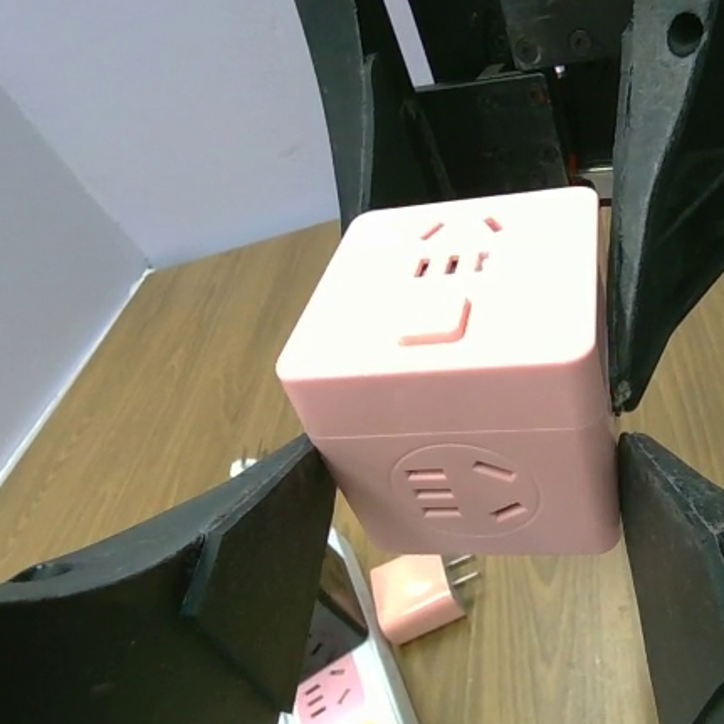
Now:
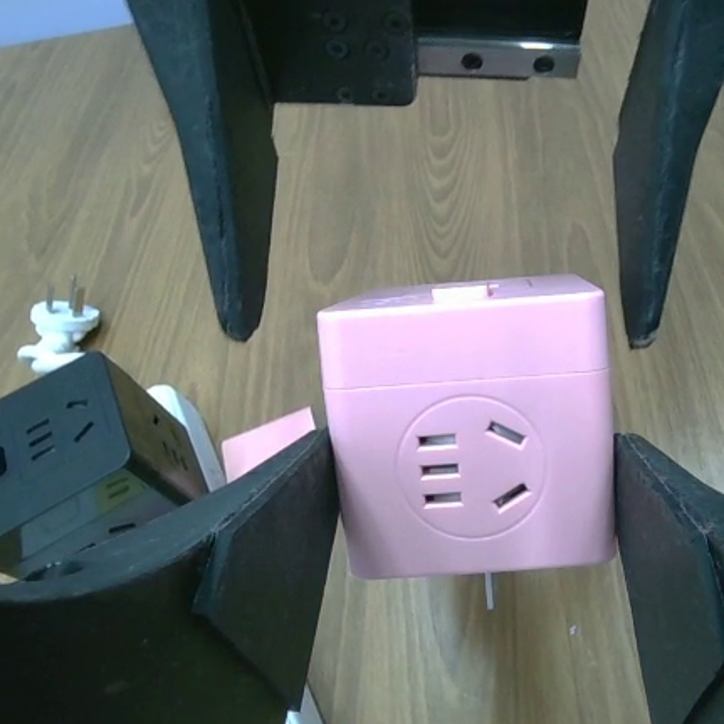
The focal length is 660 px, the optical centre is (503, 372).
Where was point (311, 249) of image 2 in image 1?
hidden
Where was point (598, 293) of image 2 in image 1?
moved
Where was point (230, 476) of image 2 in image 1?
[377, 597]
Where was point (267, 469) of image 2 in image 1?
on the gripper
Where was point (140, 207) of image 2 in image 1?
hidden
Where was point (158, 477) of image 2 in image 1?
[327, 597]
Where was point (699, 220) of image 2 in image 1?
out of view
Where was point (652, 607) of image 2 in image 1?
on the gripper
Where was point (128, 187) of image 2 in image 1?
hidden
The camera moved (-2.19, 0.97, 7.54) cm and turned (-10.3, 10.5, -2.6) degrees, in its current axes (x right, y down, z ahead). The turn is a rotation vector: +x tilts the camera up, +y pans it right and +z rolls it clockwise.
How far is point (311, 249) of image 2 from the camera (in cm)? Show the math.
Same point in image 1: hidden, so can't triangulate
Depth by eye ≈ 38.8 cm
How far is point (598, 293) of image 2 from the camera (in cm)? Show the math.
Same point in image 1: it moved, so can't triangulate
Depth by eye ≈ 13.2 cm
